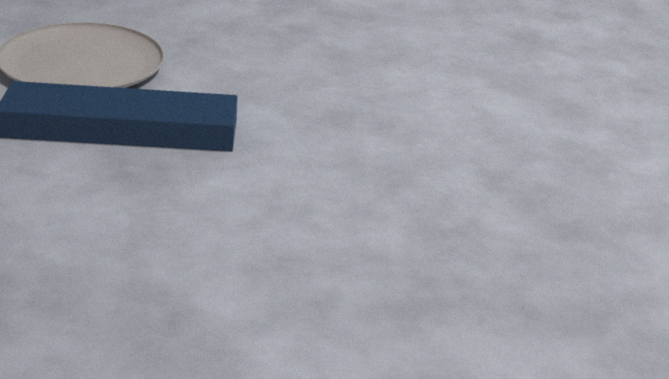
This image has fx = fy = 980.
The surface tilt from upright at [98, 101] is 90°.
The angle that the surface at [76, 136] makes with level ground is 90°.
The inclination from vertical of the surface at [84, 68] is 90°.
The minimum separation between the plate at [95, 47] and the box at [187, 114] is 0.017 m.
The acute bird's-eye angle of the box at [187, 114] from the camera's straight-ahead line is 85°.
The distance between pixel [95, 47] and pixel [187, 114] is 0.205 m.
